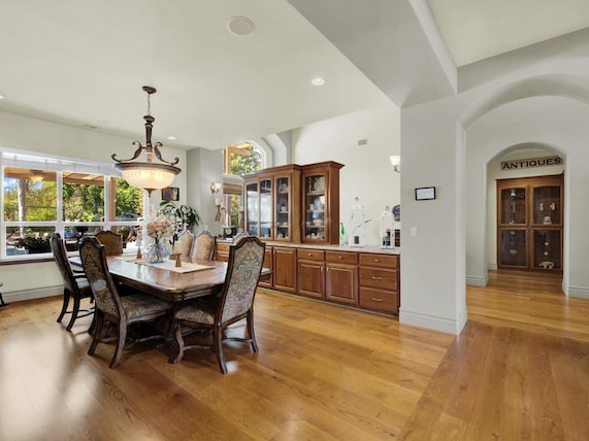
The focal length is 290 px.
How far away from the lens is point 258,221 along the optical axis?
5591 mm

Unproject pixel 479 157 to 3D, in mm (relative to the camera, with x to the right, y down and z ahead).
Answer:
(3300, -1135, 5237)

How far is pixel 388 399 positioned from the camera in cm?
199

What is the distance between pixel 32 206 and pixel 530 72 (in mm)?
6577

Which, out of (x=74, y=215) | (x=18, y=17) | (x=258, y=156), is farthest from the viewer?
(x=258, y=156)

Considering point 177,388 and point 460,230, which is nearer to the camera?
point 177,388

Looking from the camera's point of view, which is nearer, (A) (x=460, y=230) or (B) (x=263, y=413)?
(B) (x=263, y=413)

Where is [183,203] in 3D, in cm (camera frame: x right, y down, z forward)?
(-237, -36, 623)

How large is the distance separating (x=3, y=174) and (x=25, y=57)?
2484mm

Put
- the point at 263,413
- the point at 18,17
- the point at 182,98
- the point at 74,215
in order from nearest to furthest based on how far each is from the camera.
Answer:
the point at 263,413
the point at 18,17
the point at 182,98
the point at 74,215

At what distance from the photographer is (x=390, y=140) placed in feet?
20.2

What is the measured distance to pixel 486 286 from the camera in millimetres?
5171

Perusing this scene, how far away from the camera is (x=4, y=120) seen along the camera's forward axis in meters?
4.15

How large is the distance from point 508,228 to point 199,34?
24.2 feet

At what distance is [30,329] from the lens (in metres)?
3.24

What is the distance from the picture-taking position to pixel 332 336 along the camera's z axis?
120 inches

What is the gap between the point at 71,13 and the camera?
7.15ft

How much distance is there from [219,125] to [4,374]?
3.77 m

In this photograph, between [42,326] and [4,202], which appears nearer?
[42,326]

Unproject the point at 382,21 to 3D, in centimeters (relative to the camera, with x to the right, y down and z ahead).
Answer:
(56, -127, 186)

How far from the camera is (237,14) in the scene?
2.19m

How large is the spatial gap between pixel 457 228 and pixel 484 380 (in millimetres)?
1466

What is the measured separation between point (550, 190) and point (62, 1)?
330 inches
